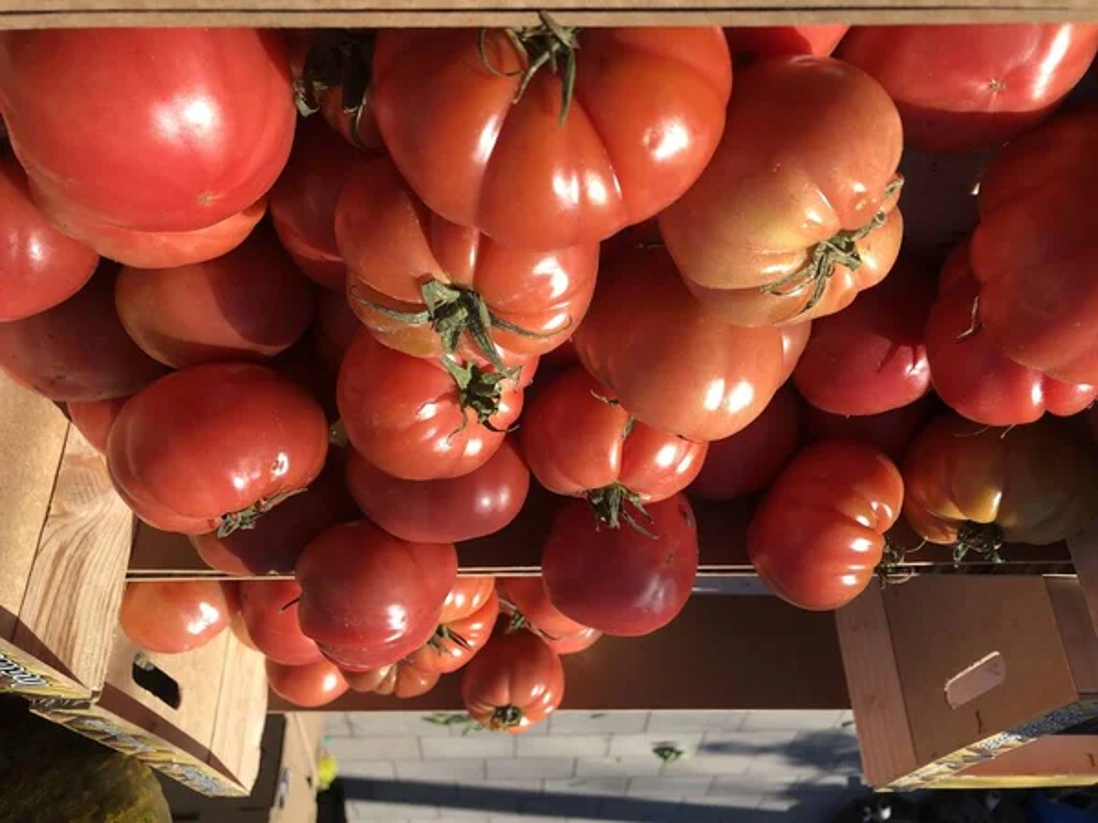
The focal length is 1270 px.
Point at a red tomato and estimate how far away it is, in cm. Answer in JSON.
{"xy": [527, 138], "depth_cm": 36.8}
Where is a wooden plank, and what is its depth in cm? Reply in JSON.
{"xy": [688, 662], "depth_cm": 90.0}
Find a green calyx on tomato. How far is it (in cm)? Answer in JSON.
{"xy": [829, 258], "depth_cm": 41.0}
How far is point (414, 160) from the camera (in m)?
0.374
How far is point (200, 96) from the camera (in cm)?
37.7
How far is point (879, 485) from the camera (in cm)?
58.5
